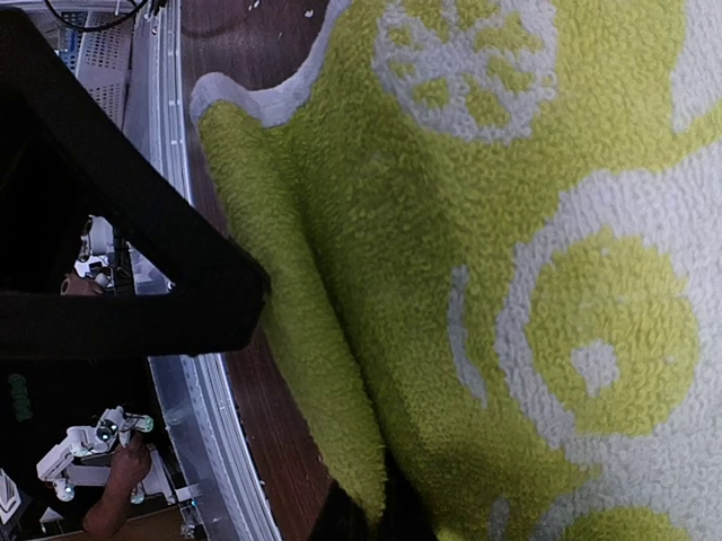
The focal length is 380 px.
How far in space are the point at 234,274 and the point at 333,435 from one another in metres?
0.04

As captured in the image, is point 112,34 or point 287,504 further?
point 112,34

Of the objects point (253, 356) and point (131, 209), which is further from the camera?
point (253, 356)

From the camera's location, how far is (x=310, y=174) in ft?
0.27

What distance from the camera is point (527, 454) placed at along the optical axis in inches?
2.17

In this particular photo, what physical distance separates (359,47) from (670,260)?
0.06m

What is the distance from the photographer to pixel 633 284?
0.04 meters

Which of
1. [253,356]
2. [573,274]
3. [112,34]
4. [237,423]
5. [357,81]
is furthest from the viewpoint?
[112,34]

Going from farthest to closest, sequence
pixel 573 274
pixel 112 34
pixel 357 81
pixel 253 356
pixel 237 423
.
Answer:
pixel 112 34 → pixel 237 423 → pixel 253 356 → pixel 357 81 → pixel 573 274

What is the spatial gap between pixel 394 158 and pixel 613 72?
39mm

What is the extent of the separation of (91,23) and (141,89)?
321 millimetres

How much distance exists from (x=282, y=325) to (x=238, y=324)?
0.01 meters

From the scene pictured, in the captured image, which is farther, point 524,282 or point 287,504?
point 287,504

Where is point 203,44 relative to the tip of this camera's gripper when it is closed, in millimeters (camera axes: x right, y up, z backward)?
(-100, 189, -97)

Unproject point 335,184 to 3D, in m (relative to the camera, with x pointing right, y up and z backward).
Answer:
(-0.006, 0.017, -0.078)

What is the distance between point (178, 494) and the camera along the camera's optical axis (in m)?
0.58

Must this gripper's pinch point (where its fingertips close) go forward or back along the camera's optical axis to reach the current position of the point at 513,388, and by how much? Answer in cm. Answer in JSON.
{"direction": "back", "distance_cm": 3.7}

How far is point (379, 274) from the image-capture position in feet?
0.24

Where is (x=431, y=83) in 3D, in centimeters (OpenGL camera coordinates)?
(1.0, 3.0, -5.6)

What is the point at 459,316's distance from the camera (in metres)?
0.06

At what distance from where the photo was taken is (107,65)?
0.53 metres

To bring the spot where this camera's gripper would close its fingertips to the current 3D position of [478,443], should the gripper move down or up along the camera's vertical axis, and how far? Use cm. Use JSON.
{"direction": "up", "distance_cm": 2.3}

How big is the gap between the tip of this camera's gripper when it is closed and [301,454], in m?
0.06

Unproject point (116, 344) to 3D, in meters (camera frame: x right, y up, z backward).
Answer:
(-0.041, -0.012, -0.052)

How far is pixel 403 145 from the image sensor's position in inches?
2.48

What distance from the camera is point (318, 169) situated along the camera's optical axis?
0.266ft

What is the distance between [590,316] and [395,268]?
3.6 cm
